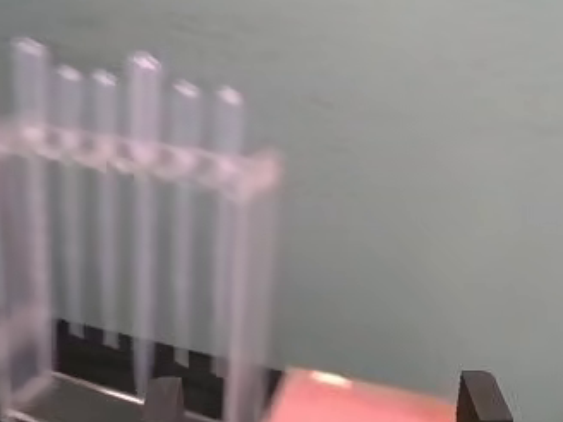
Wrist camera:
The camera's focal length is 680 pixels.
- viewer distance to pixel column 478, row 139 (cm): 69.0
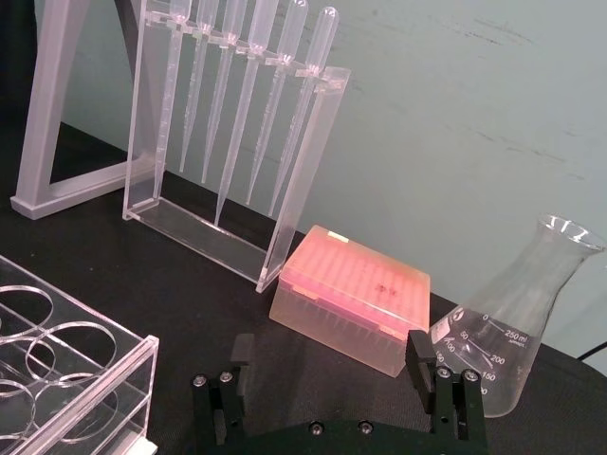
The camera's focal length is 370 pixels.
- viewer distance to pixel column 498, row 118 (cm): 58.3
